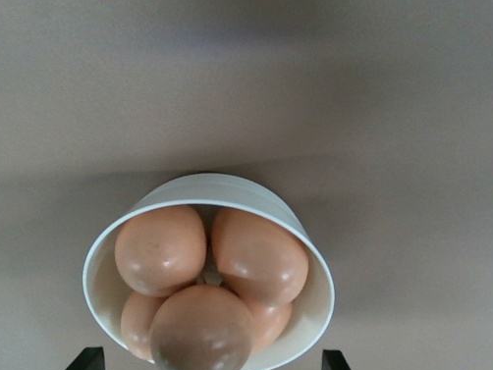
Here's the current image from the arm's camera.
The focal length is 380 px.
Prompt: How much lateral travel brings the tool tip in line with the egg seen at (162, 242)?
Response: Should be 23mm to the left.

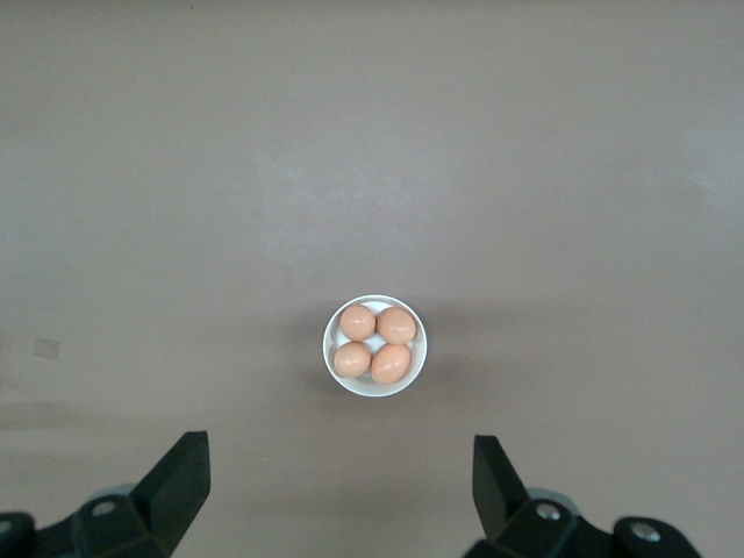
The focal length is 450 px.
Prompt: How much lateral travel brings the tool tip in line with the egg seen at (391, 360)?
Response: Should be 33mm to the right.

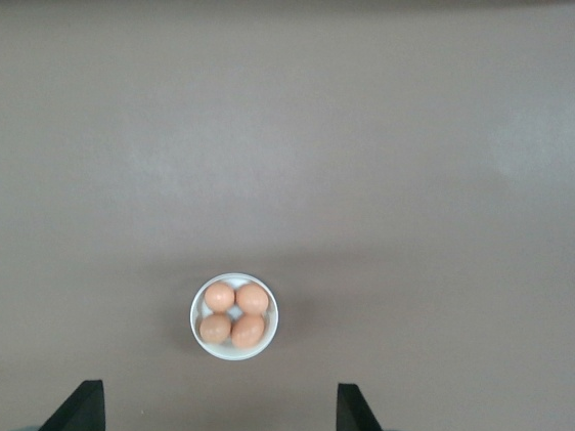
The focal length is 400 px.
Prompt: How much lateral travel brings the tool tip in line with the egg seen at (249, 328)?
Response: Should be 13mm to the right.

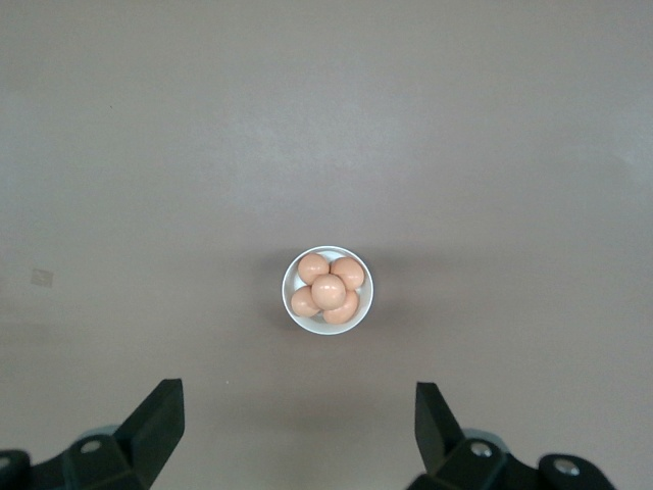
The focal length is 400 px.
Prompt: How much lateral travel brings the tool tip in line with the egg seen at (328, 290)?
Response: Should be 13mm to the right.

